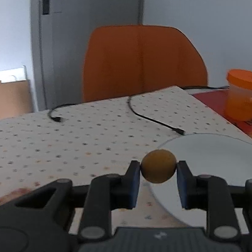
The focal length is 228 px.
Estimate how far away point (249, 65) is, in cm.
99.0
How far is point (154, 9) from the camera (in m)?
1.576
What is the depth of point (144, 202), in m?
0.288
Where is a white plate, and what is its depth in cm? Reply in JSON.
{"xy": [207, 152], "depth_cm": 36.9}
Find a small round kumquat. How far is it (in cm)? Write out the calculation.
Location: (158, 166)
Edges: (158, 149), (158, 183)
Apparent span = 183 - 149 = 34 px
Physical span ≈ 2.3 cm
Depth = focal length × physical span / apparent span = 228 × 2.3 / 34 = 15.4 cm
